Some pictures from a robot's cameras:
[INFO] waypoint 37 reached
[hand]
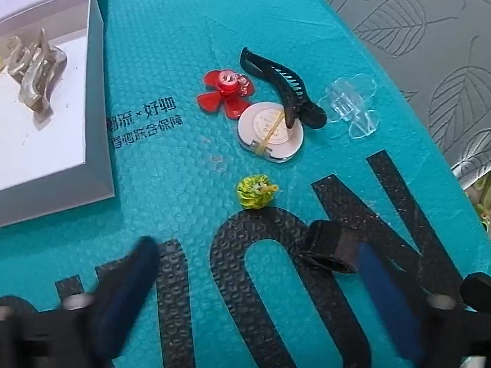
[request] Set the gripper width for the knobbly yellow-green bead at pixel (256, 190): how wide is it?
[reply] 3 centimetres.
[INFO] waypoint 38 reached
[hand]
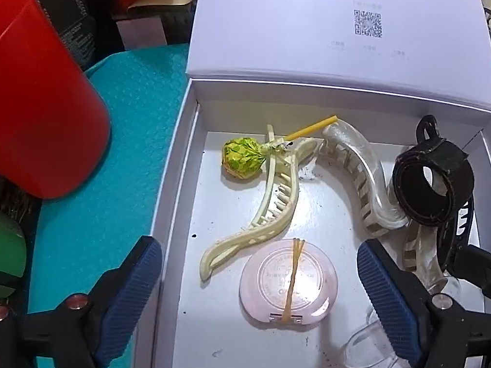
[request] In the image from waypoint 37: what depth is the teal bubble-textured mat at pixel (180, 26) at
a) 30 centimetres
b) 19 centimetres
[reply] a) 30 centimetres
